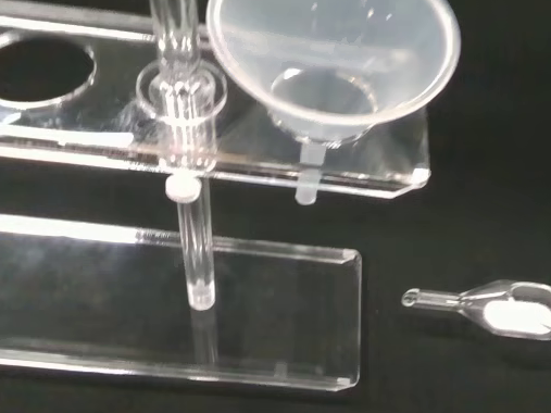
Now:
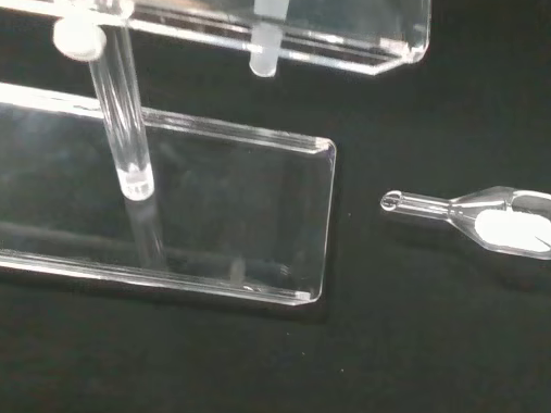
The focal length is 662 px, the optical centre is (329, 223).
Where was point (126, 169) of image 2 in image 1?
[194, 284]
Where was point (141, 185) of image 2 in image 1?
[205, 297]
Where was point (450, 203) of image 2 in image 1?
[460, 296]
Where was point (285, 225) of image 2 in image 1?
[323, 323]
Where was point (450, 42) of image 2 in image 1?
[447, 166]
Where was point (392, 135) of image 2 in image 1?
[407, 243]
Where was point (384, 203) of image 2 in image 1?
[404, 300]
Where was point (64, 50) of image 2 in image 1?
[172, 196]
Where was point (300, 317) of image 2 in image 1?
[343, 400]
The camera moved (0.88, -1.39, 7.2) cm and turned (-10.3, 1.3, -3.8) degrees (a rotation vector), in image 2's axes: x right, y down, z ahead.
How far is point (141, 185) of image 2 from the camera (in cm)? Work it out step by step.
Same point in image 1: (205, 297)
Lens distortion: small
Corrected for the turn = (205, 297) rotated by (10.3, -1.3, 3.8) degrees = (189, 169)
Disparity in x = 189 - 141 = 48 px
Pixels from centre = 189 - 329 = -140 px
Depth = (focal length * move right - pixels from centre * move ahead) / disparity = (662 * 0.88 - (-140) * 7.2) / 48 = (582.56 - (-1008)) / 48 = 1590.56 / 48 = 33.1 cm
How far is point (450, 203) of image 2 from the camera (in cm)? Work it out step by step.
Same point in image 1: (460, 296)
Lens distortion: small
Corrected for the turn = (460, 296) rotated by (10.3, -1.3, 3.8) degrees = (443, 185)
Disparity in y = 185 - 203 = -18 px
Pixels from centre = 185 - 223 = -38 px
Depth = (focal length * move down - pixels from centre * move ahead) / disparity = (662 * (-1.39) - (-38) * 7.2) / (-18) = (-920.18 - (-273.6)) / (-18) = -646.58 / (-18) = 35.9 cm
